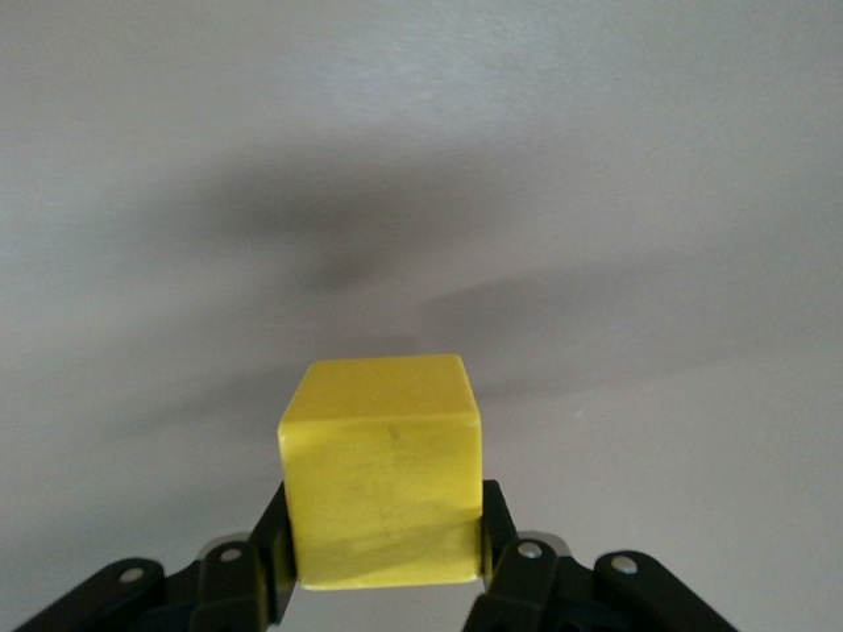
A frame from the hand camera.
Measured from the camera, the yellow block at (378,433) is 122 mm away.
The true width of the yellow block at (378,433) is 48 mm.
